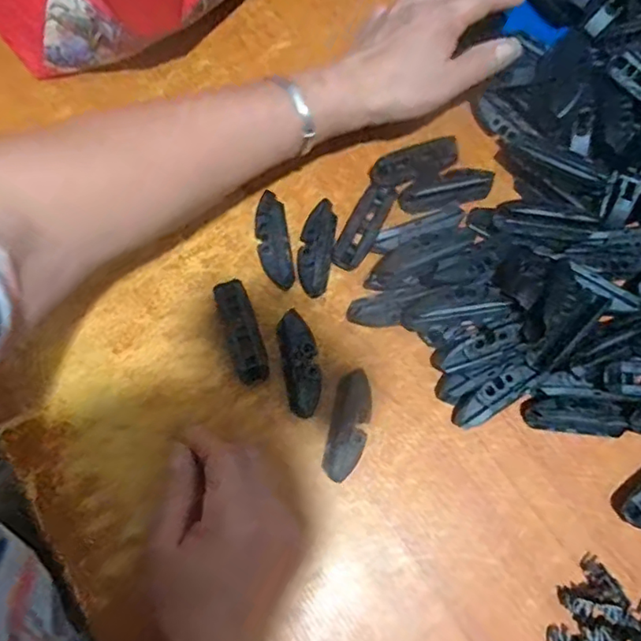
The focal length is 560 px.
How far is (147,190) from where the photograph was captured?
0.299m

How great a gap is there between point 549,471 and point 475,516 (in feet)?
0.195

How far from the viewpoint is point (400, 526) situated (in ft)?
1.180

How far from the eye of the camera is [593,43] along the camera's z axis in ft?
1.355

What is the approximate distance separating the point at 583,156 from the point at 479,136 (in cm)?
8.1

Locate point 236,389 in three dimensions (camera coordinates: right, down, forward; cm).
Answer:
(-5.7, 4.6, 37.9)

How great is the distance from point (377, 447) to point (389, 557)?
0.068 metres

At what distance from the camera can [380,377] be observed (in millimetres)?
384

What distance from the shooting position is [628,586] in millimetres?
350

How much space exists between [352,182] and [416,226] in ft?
0.222

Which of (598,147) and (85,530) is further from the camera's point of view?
(598,147)

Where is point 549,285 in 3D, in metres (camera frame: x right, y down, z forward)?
(0.149, -0.023, 0.363)

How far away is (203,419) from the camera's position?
37.6 centimetres

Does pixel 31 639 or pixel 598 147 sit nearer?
pixel 31 639

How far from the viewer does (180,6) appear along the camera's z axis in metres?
0.401

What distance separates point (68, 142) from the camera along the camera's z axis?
283 mm

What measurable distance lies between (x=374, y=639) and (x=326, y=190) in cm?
30.6

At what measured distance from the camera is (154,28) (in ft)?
1.321

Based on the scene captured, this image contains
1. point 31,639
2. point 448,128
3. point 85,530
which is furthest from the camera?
point 448,128

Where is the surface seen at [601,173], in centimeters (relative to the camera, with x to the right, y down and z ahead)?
(20.0, -10.5, 39.6)

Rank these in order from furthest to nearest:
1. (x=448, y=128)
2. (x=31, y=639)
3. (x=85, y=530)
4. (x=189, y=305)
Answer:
(x=448, y=128)
(x=189, y=305)
(x=85, y=530)
(x=31, y=639)

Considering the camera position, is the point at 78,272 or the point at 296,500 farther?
the point at 296,500

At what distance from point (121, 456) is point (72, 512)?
0.044 m
